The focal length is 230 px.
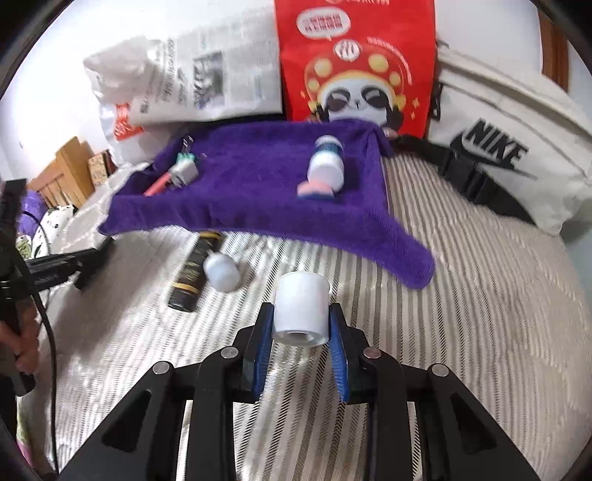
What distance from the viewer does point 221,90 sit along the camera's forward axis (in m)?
0.287

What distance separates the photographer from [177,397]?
2.39 inches

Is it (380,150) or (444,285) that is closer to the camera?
(444,285)

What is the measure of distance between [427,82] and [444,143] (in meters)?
0.096

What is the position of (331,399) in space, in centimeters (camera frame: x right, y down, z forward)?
(1.8, 8.5, 11.1)

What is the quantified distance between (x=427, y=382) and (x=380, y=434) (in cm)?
3.3

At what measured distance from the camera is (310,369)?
0.409ft

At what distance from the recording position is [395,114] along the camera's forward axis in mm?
276

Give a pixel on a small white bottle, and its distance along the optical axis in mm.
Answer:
(222, 272), 155 mm

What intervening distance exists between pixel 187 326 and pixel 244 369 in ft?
0.329

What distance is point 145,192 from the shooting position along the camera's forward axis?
27.2 centimetres

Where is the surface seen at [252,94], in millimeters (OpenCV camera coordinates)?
(-75, -245, 289)

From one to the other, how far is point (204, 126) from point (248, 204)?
11.01 inches

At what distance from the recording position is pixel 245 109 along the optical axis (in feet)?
0.997

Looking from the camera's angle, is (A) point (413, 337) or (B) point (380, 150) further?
(B) point (380, 150)

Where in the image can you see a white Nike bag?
(499, 148)

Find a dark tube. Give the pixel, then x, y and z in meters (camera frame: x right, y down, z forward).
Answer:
(190, 276), at (-0.088, 0.019, 0.166)

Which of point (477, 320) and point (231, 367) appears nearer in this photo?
point (231, 367)

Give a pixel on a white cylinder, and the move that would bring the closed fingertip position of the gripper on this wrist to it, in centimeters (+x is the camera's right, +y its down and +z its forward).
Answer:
[302,309], offset (0.0, -1.0, -2.6)

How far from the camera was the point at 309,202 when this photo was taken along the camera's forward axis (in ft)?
0.553

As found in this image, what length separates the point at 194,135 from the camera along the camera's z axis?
34.3 cm
